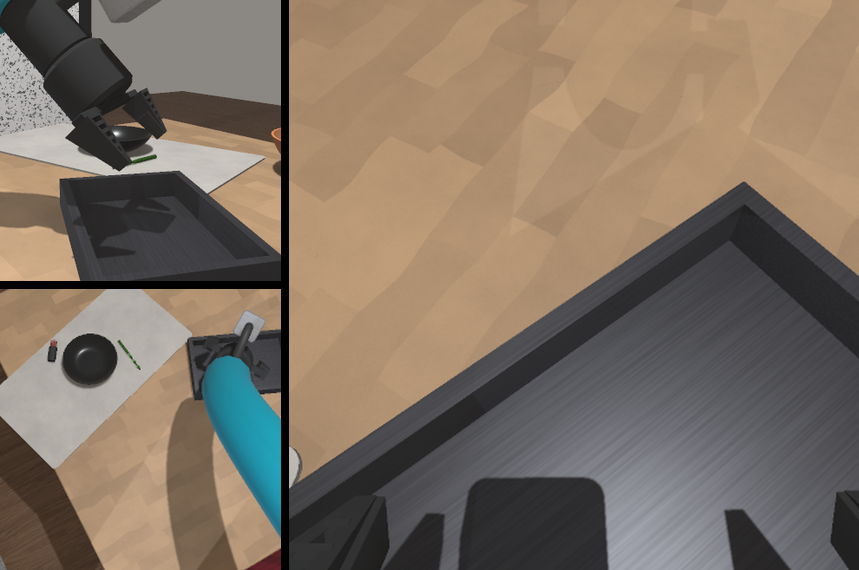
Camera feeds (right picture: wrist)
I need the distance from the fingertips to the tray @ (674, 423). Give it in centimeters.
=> 8.3
